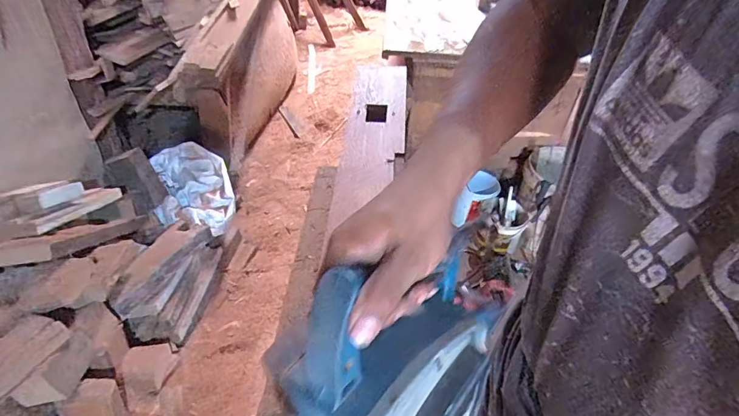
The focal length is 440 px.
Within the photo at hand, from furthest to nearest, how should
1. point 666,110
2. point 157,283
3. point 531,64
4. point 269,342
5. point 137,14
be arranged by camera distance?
1. point 137,14
2. point 269,342
3. point 157,283
4. point 531,64
5. point 666,110

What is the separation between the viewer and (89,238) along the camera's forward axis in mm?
1116

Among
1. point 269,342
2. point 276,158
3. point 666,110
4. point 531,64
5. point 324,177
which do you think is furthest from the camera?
point 276,158

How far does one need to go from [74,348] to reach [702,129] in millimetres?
1099

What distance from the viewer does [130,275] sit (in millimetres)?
1118

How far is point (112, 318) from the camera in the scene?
1.043 metres

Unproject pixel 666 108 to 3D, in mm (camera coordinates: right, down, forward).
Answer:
(140, -47, 205)

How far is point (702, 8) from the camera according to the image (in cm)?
18.8

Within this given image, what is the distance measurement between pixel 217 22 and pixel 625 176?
1.759m

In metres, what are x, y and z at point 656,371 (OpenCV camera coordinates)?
(0.155, 0.088, 0.236)

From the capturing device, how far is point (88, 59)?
1.349m

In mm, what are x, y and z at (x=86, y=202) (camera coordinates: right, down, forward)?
(-769, -16, 1185)

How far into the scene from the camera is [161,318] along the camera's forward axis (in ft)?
3.896

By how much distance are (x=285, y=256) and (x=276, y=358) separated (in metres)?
1.412

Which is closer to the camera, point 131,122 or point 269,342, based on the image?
point 269,342

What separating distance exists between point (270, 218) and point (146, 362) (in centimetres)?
88.2

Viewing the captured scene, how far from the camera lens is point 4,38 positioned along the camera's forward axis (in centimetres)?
104.7

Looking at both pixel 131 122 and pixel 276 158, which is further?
pixel 276 158

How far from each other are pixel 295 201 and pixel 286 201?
0.128 feet

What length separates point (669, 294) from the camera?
0.736 ft

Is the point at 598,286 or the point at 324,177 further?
the point at 324,177

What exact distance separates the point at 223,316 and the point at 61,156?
0.679m

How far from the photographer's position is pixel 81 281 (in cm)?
97.8
